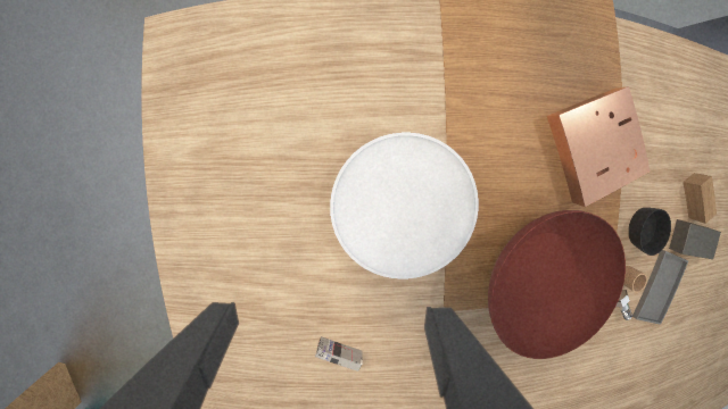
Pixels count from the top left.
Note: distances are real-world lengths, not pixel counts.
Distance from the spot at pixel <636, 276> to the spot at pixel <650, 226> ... 84 mm
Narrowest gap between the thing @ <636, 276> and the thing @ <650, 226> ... 27 mm
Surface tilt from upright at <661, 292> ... 90°
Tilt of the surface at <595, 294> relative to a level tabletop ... 55°
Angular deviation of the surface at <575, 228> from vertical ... 48°
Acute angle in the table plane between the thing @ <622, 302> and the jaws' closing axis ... 51°
